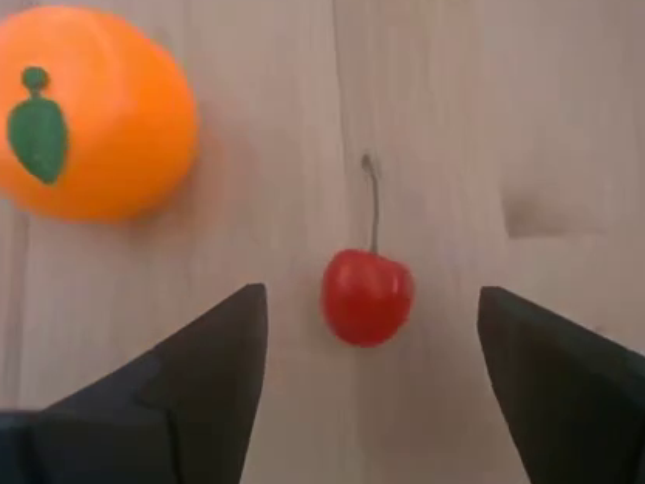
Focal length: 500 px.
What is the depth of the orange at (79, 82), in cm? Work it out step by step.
Physical size ≈ 4.8 cm
Edge pixels: (66, 218), (87, 8)
Size in pixels = √((87 - 66)² + (218 - 8)²) = 211 px
Depth = focal length · physical size / size in pixels = 500 · 4.8 / 211 = 11.4 cm
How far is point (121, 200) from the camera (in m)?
0.120
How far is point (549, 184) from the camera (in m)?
0.150
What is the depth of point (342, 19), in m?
0.161
